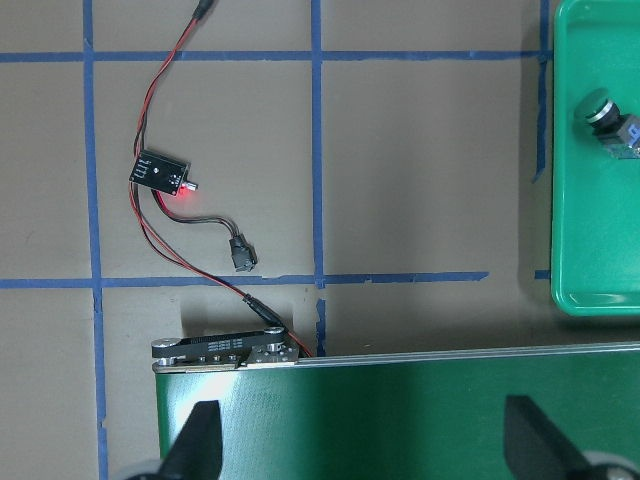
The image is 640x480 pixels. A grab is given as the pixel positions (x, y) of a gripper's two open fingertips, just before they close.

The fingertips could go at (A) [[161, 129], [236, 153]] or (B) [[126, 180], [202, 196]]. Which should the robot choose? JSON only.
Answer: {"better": "B", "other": "misses"}

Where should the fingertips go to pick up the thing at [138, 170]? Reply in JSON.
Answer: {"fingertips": [[159, 201], [177, 150]]}

